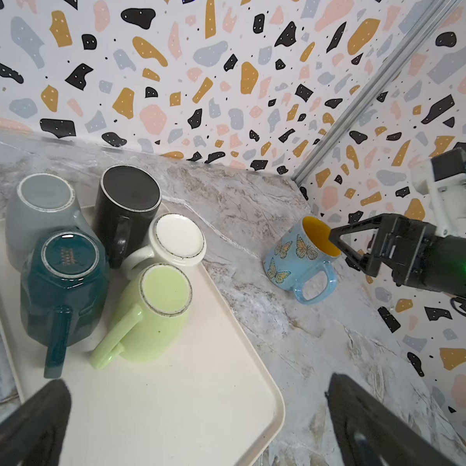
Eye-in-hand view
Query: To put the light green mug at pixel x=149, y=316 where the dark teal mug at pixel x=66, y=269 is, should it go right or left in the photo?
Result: left
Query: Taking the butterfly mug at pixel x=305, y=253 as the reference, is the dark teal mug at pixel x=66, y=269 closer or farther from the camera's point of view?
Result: closer
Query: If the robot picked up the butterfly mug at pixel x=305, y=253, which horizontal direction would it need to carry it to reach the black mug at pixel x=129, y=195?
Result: left
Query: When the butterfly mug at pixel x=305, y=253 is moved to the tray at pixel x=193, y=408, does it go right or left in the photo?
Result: left
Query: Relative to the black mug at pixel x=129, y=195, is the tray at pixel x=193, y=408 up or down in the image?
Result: down
